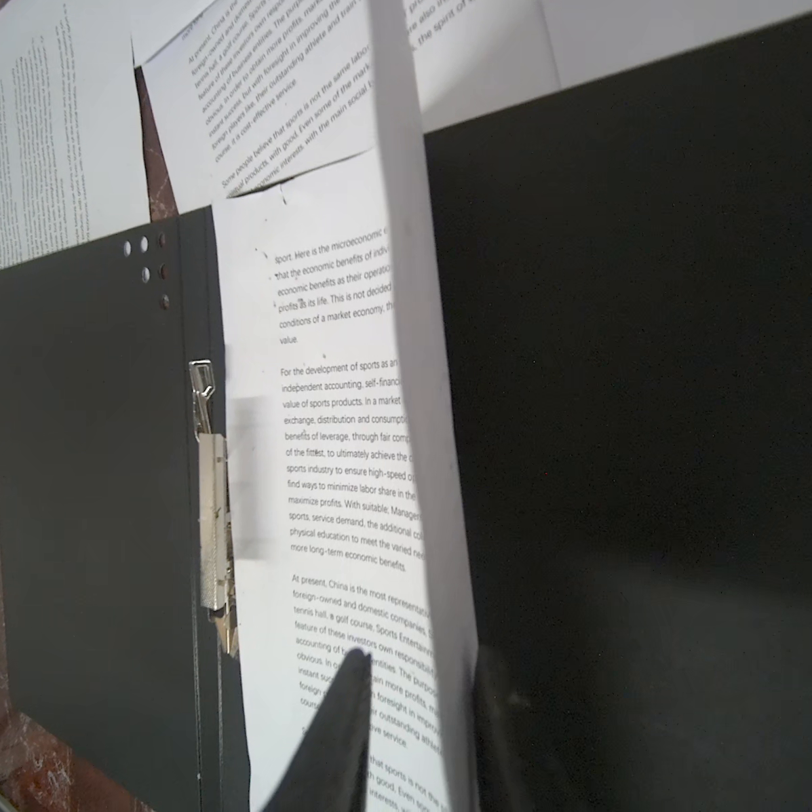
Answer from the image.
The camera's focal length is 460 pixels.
Is the black cover at column 648, row 208 left or right of the fingertips from this viewpoint?

right

which vertical way in the frame should the gripper move to stay clear of the black cover at column 648, row 208?

down

